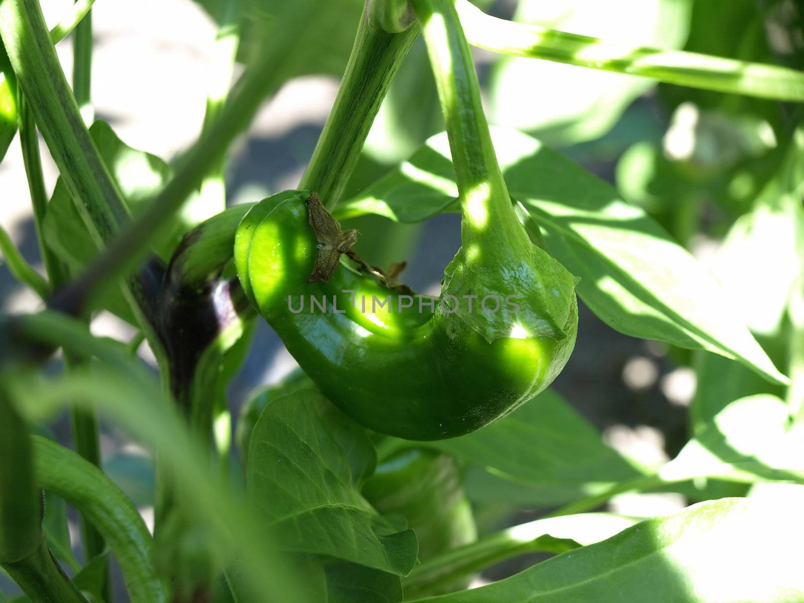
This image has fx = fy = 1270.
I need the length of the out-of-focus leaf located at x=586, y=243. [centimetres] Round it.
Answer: 11 cm.
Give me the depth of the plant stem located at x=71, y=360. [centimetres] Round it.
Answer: 34 cm.
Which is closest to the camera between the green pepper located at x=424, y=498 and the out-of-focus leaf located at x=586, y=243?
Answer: The out-of-focus leaf.
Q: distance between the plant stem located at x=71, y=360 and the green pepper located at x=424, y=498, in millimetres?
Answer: 119 mm.
